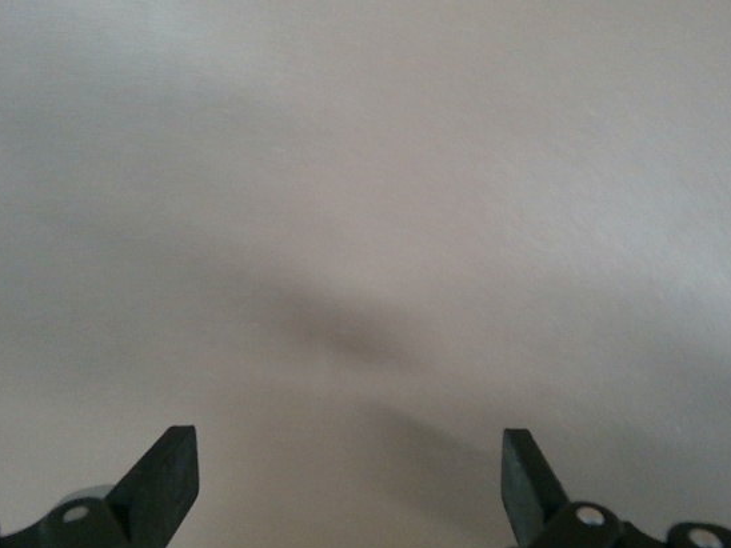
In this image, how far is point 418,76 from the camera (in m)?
0.211

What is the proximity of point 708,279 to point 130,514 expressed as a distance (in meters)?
0.231

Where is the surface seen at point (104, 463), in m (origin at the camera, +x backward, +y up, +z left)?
(-0.254, -0.091, 0.126)

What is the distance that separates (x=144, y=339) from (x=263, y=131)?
0.110 meters

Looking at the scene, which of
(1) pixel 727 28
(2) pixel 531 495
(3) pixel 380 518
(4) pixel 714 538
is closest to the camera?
(4) pixel 714 538

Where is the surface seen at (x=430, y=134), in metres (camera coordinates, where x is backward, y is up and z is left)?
(-0.215, 0.059, -0.027)

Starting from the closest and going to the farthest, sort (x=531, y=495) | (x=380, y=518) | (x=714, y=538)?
(x=714, y=538) → (x=531, y=495) → (x=380, y=518)

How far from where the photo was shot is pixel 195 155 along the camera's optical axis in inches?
8.79

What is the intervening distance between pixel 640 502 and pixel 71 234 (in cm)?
29.0

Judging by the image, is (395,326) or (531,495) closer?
(531,495)

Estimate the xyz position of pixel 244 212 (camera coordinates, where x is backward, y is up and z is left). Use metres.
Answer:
(-0.226, 0.027, 0.052)

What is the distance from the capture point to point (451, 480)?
24.4cm

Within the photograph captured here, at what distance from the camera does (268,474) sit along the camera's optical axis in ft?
0.819

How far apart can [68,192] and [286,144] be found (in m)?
0.100

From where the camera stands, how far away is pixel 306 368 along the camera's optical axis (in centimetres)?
23.8

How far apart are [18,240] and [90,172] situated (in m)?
0.047

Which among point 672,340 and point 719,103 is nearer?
point 719,103

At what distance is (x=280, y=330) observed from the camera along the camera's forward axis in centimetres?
23.5

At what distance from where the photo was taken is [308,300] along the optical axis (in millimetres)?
232

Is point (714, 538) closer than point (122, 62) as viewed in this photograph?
Yes

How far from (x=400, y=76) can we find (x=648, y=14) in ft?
0.337

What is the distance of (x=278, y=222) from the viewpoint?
0.226 meters

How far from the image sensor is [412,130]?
21.5cm
